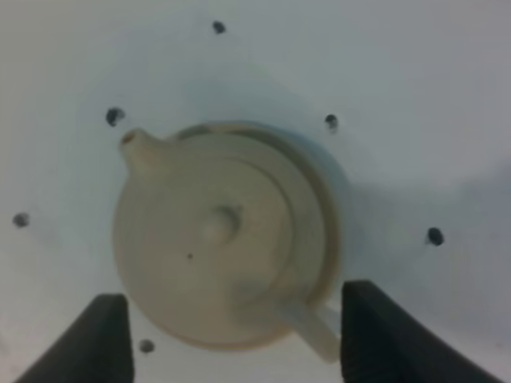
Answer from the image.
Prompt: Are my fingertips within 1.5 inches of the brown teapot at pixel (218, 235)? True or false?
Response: False

